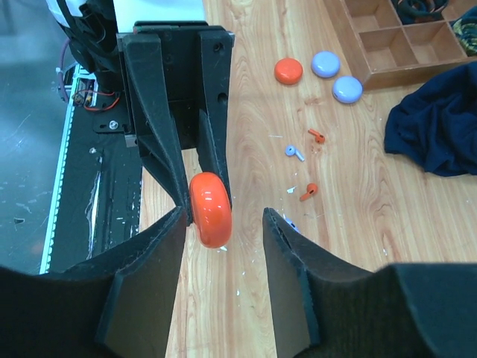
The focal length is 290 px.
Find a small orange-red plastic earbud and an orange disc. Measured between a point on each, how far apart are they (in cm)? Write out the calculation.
Small orange-red plastic earbud: pixel (311, 188), depth: about 43.7 cm
Orange disc: pixel (209, 198), depth: about 17.1 cm
Gap in the image plane: about 12.9 cm
Depth gap = 43.7 - 17.1 = 26.6 cm
Straight-line distance = sqrt(gap in the image plane^2 + depth gap^2) = sqrt(12.9^2 + 26.6^2) = 29.6 cm
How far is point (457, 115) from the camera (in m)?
0.407
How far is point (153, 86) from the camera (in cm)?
18.2
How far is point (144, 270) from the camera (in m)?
0.083
